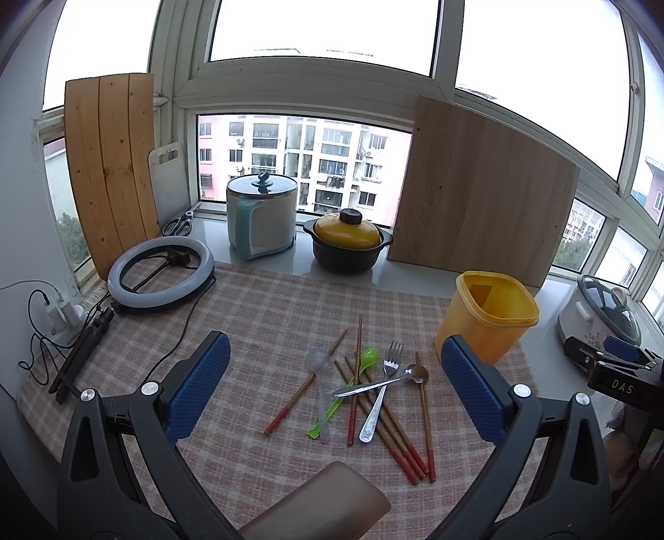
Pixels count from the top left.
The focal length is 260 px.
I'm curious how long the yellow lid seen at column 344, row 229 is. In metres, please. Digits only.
0.13

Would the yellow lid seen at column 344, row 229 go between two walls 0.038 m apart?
no

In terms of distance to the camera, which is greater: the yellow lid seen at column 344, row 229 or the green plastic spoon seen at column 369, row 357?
yellow lid

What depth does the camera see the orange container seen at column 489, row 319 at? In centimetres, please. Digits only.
27

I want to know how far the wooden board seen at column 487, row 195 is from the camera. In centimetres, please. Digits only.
51

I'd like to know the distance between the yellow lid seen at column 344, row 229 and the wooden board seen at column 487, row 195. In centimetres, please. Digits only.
35

